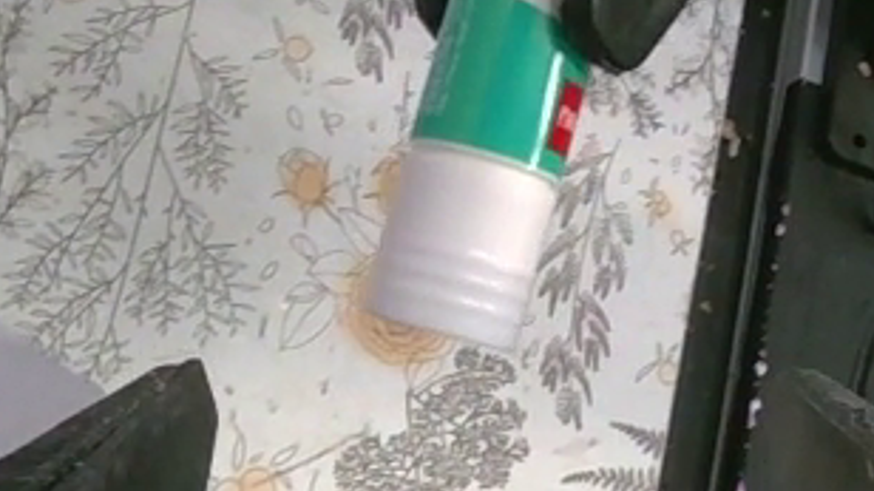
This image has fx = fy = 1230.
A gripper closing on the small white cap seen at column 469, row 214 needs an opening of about 1.8 cm.
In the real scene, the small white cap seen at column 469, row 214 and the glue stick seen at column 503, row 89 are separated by 1.5 cm, point to point.
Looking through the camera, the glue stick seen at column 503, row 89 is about 14.2 cm away.
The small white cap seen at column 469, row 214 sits 14.2 cm from the camera.
